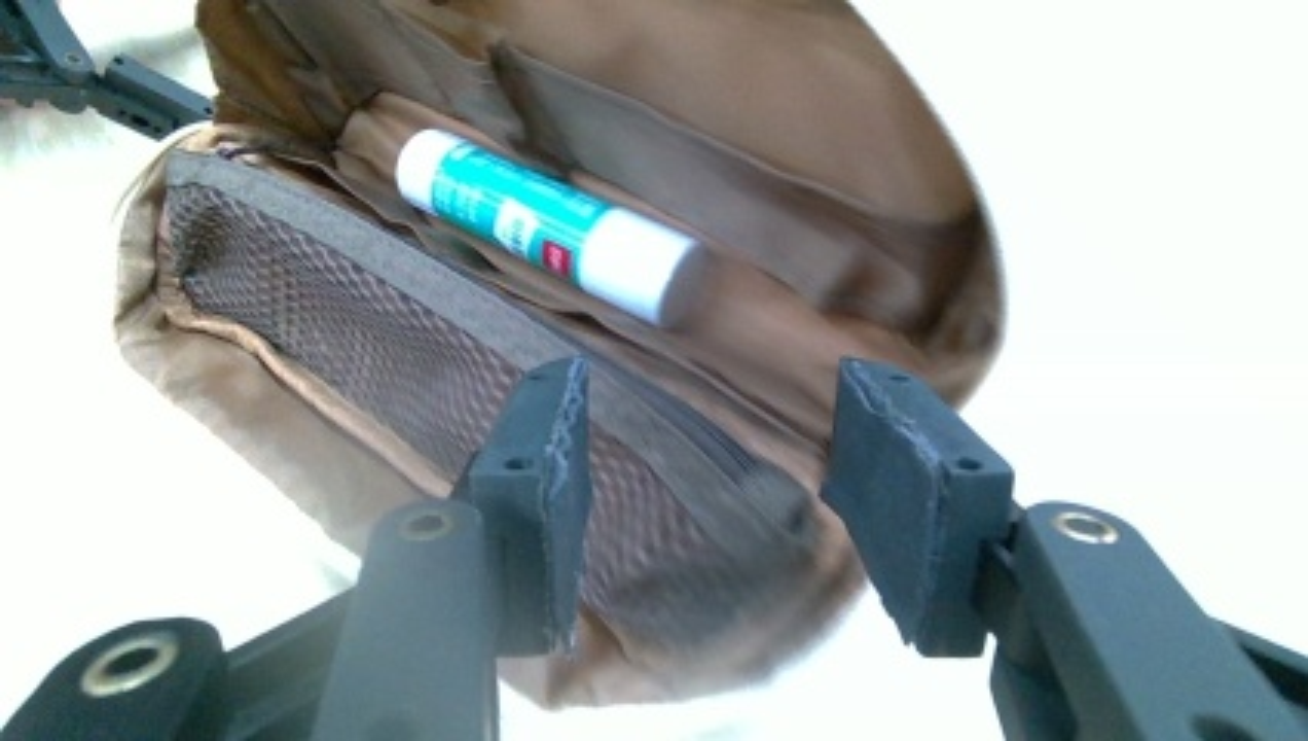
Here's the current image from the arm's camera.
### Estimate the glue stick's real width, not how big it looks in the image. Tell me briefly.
Roughly 0.024 m.

